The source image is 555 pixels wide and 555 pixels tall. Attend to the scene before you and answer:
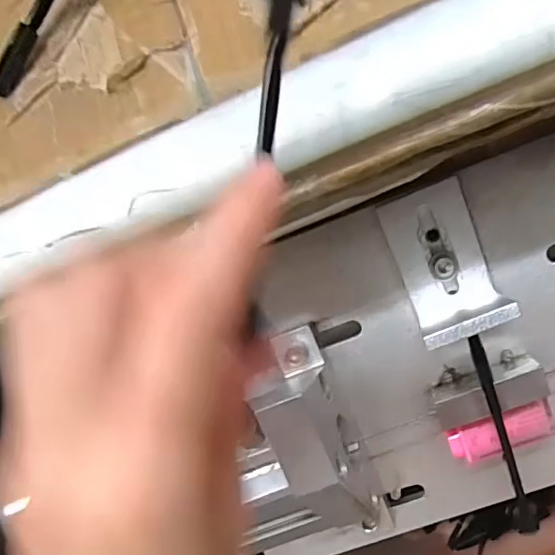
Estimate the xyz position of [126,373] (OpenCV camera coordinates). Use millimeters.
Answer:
(-29, 20, 117)

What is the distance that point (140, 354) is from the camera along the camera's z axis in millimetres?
118

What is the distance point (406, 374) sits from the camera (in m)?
0.26

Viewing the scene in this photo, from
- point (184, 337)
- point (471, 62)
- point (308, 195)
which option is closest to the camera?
point (184, 337)

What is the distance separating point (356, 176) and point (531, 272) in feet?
0.36

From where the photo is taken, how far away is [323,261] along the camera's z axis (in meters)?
0.27

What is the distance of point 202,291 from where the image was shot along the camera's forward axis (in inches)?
4.63

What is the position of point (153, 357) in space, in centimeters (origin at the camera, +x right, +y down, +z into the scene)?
(-2.3, 1.7, 11.6)

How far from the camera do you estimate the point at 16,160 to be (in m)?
0.23

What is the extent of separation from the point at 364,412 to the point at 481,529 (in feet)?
1.11

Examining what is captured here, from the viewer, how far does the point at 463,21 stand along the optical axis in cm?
16.5

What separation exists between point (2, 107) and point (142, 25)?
0.196 ft

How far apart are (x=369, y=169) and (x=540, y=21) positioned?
6.1 cm

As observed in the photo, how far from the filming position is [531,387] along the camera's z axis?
215 millimetres

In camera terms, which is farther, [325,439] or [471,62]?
[325,439]

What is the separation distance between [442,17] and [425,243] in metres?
0.10

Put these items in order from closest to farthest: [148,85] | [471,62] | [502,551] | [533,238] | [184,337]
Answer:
1. [184,337]
2. [471,62]
3. [148,85]
4. [533,238]
5. [502,551]

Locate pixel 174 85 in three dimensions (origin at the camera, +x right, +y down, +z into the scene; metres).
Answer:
(-0.030, -0.059, 0.213)

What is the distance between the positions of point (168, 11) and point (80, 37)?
0.03 metres

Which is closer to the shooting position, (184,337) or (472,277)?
(184,337)

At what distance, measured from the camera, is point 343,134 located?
174mm

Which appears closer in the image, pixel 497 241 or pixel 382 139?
pixel 382 139

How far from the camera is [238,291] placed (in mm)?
123
